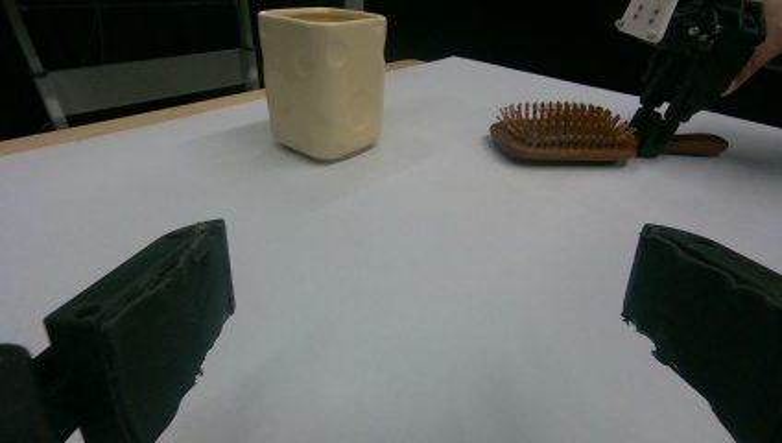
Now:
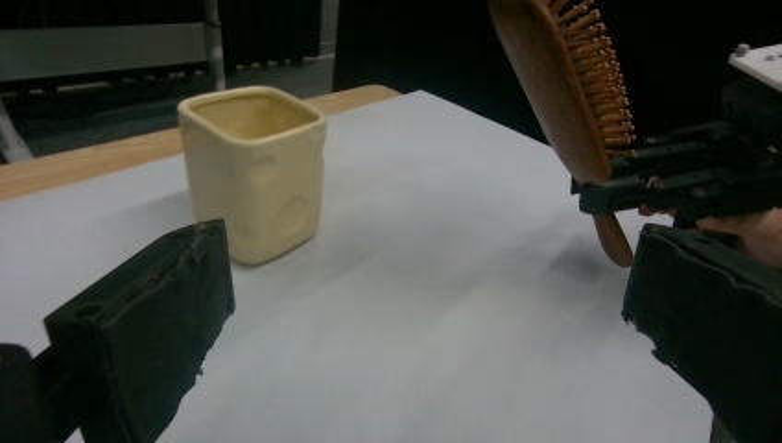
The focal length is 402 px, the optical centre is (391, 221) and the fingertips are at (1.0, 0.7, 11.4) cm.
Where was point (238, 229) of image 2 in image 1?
[312, 119]
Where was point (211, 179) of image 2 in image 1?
[286, 76]
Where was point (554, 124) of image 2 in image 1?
out of view
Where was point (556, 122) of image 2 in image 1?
out of view
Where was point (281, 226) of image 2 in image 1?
[351, 119]
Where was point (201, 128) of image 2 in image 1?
[278, 20]
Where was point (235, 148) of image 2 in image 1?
[311, 30]
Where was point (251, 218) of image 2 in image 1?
[327, 104]
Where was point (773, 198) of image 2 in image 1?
out of view
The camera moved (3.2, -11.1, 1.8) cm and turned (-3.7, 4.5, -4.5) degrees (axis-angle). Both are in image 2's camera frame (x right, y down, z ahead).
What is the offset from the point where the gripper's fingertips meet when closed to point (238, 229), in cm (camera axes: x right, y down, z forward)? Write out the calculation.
Match in image 1: (312, 119)
Lens distortion: small
With the camera's turn undone = (312, 119) rotated by (3.7, -4.5, 4.5) degrees = (286, 81)
Shift in y = 81 - 229 = -148 px
Pixels from centre = 81 - 221 = -140 px
Depth = (focal length × move down - pixels from centre × move ahead) / shift = (402 × (-11.1) - (-140) × 1.8) / (-148) = (-4462.2 - (-252)) / (-148) = -4210.2 / (-148) = 28.4 cm
Right of the camera = (x - centre x) × depth / focal length = (238 - 391) × 28.4 / 402 = -10.8 cm
Down from the camera = (y - centre y) × depth / focal length = (229 - 221) × 28.4 / 402 = 0.6 cm
From the fingertips = (right, down, depth) - fingertips = (-10.8, 0.6, 28.4) - (1.0, 0.7, 11.4) = (-11.8, -0.1, 17.0) cm
Between the fingers? no
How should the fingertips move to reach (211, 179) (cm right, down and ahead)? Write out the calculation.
Match in image 1: (286, 76)
Lens distortion: small
With the camera's turn undone = (286, 76) rotated by (3.7, -4.5, 4.5) degrees = (262, 33)
Shift in y = 33 - 179 = -146 px
Pixels from centre = 33 - 221 = -188 px
Depth = (focal length × move down - pixels from centre × move ahead) / shift = (402 × (-11.1) - (-188) × 1.8) / (-146) = (-4462.2 - (-338.4)) / (-146) = -4123.8 / (-146) = 28.2 cm
Right of the camera = (x - centre x) × depth / focal length = (211 - 391) × 28.2 / 402 = -12.6 cm
Down from the camera = (y - centre y) × depth / focal length = (179 - 221) × 28.2 / 402 = -2.9 cm
From the fingertips = (right, down, depth) - fingertips = (-12.6, -2.9, 28.2) - (1.0, 0.7, 11.4) = (-13.6, -3.6, 16.8) cm
Between the fingers? no
